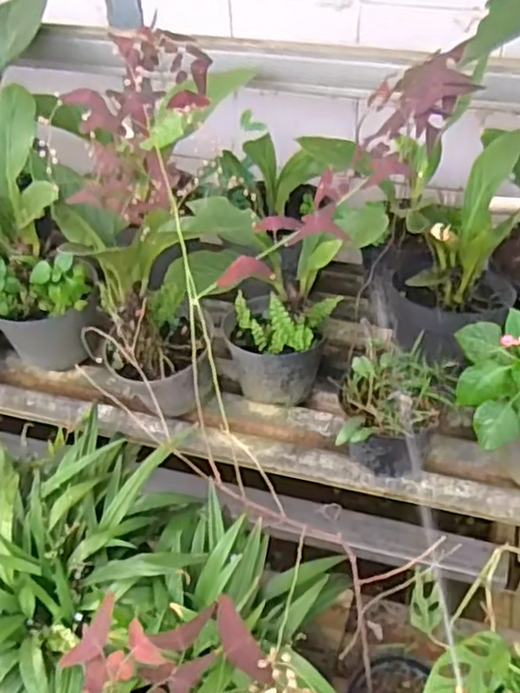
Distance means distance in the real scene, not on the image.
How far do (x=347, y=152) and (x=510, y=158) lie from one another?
0.825 ft

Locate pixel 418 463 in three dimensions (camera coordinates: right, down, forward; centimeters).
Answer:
(21.7, 16.0, 91.4)

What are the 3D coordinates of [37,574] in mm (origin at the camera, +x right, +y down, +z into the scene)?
(-286, 295, 883)

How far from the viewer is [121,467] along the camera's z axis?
95.6cm

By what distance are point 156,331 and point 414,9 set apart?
0.963 metres

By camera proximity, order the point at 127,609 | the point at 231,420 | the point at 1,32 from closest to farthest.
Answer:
the point at 127,609
the point at 231,420
the point at 1,32

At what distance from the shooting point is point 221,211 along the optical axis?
96.0 centimetres

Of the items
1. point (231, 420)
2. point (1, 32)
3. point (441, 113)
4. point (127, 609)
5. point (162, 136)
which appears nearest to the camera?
point (441, 113)

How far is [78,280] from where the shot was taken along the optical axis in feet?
3.444

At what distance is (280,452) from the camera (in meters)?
1.008

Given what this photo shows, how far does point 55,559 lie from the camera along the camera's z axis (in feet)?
2.837

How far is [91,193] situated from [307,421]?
47.9 centimetres

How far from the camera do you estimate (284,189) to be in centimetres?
117.2

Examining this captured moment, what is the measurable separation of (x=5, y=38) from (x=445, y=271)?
93.6 centimetres

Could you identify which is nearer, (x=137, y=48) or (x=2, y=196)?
(x=137, y=48)

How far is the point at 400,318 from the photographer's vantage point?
1.048m

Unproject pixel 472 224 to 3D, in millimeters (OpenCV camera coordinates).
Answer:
(320, -182, 1010)

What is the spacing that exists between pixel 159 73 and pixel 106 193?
136 millimetres

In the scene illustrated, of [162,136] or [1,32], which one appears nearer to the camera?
[162,136]

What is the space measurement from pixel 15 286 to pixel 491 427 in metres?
0.708

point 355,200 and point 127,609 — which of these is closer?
point 127,609

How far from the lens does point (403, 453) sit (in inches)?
36.59

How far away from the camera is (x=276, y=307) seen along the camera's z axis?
0.979 meters
